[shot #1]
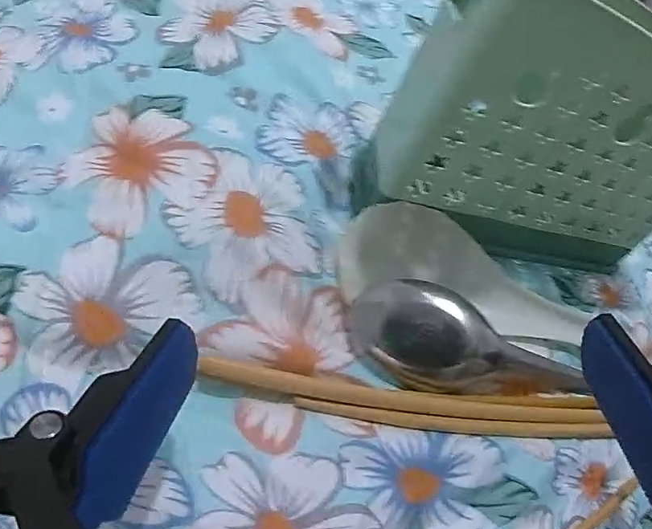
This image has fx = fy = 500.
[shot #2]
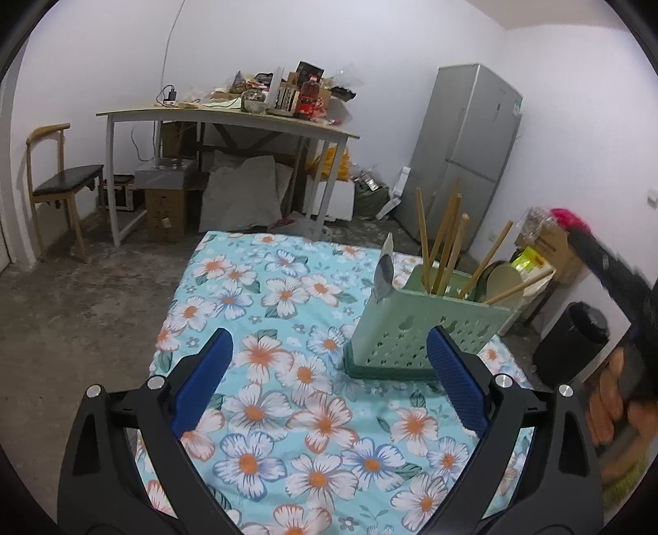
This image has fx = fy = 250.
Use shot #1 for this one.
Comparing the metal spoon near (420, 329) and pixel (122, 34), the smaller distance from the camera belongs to the metal spoon near (420, 329).
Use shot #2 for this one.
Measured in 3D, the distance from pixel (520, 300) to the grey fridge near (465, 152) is 1843mm.
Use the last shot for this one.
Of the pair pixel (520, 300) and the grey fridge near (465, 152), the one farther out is the grey fridge near (465, 152).
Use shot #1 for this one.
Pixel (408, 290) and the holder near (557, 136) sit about 91mm from each other.
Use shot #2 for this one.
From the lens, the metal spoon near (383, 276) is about 232mm away.
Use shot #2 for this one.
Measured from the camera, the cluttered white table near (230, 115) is 790mm away.
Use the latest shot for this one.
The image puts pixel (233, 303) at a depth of 328mm.
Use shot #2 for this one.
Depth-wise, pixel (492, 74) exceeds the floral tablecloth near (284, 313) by 909mm.
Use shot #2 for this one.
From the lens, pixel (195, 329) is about 280mm away.
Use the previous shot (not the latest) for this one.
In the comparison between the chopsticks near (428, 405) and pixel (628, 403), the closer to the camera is pixel (628, 403).
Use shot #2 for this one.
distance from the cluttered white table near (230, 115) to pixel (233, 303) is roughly 804mm
